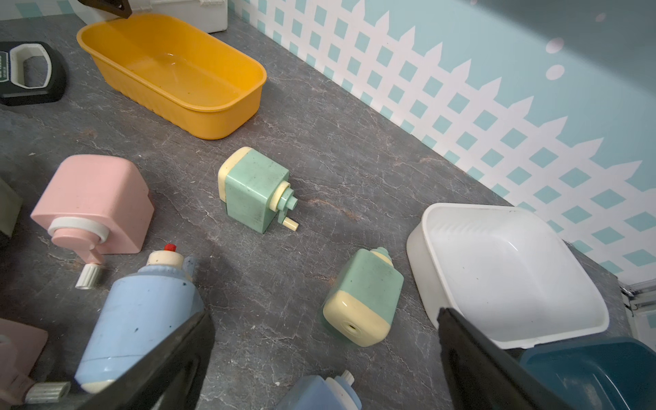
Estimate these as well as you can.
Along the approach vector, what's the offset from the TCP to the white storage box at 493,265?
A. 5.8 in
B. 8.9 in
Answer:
B
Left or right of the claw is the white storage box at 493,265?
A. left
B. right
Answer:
B
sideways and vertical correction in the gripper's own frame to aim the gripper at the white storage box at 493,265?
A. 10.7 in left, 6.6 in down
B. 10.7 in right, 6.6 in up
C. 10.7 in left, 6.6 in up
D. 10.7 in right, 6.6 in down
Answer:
D
